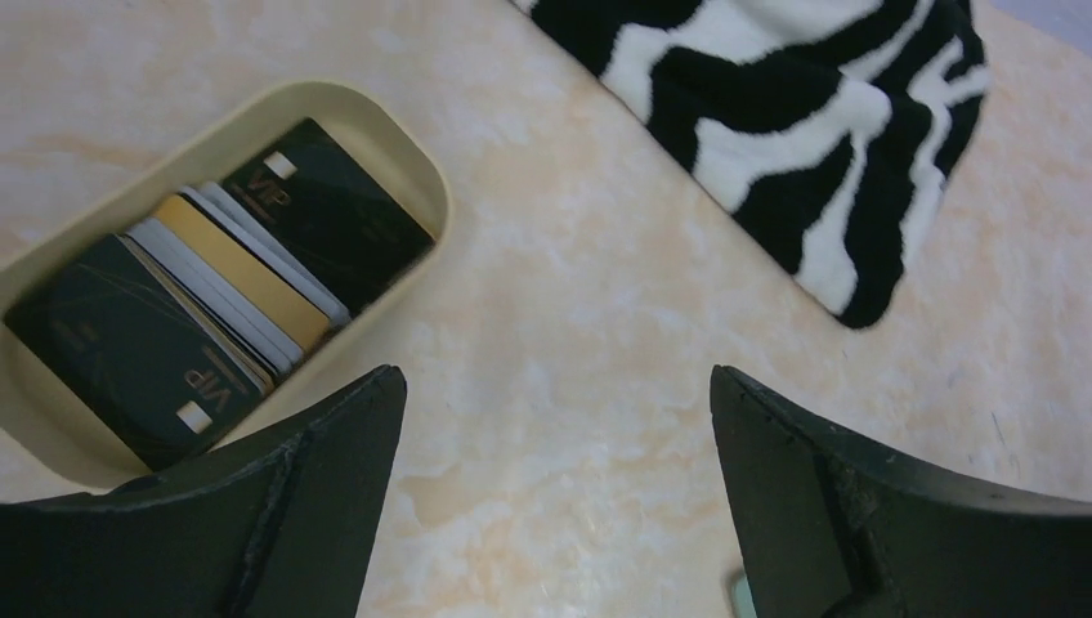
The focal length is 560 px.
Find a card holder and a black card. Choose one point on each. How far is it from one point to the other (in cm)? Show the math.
Card holder: at (77, 451), depth: about 21.5 cm
Black card: at (305, 189), depth: about 26.1 cm
Gap in the image plane: about 13.1 cm
Depth gap = 26.1 - 21.5 = 4.6 cm
Straight-line distance = sqrt(gap in the image plane^2 + depth gap^2) = sqrt(13.1^2 + 4.6^2) = 13.9 cm
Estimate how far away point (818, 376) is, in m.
0.36
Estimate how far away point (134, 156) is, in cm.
25.5
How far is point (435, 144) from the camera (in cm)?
30.3
